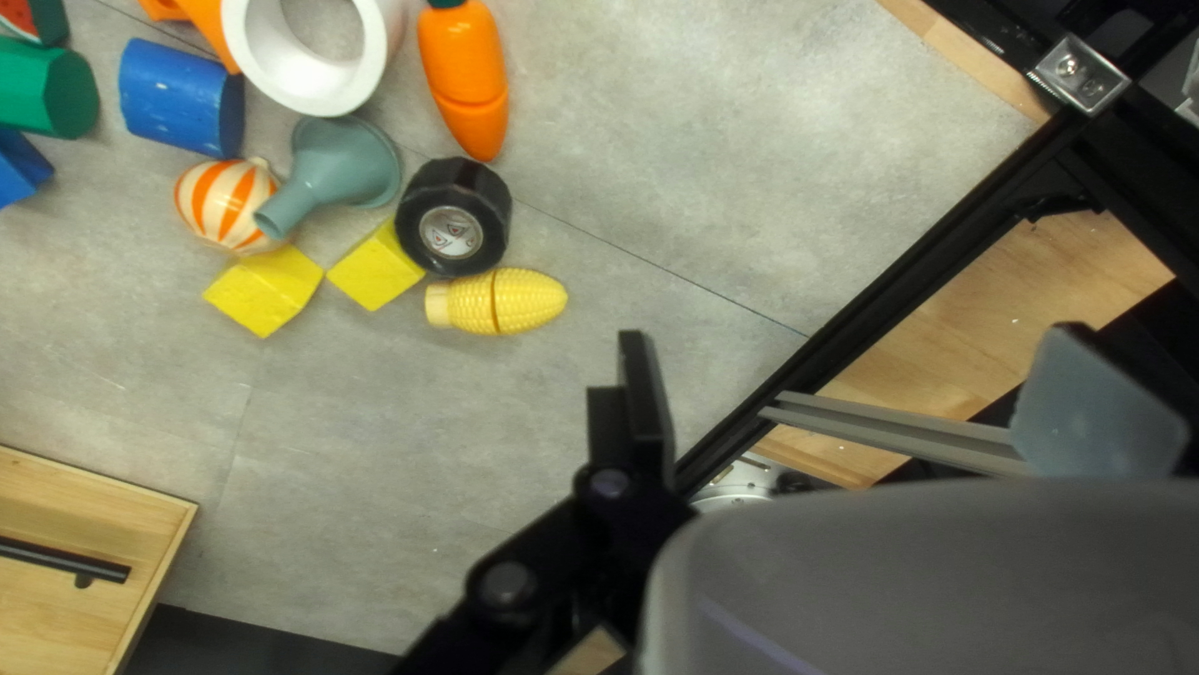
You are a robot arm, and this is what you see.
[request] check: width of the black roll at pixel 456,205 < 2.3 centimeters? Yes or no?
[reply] No
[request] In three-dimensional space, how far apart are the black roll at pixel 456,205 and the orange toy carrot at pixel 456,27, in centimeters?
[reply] 8.2 centimeters
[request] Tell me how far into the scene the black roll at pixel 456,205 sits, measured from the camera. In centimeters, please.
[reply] 32.4 centimeters
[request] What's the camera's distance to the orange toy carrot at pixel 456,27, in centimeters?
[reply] 27.1 centimeters
